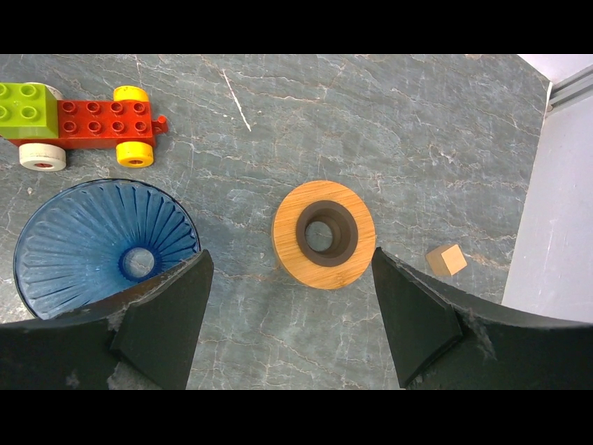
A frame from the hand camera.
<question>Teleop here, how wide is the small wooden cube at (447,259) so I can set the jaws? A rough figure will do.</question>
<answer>0.04 m</answer>
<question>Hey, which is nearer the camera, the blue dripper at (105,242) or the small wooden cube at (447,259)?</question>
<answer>the blue dripper</answer>
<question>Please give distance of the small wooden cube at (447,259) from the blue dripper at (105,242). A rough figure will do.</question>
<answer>0.31 m</answer>
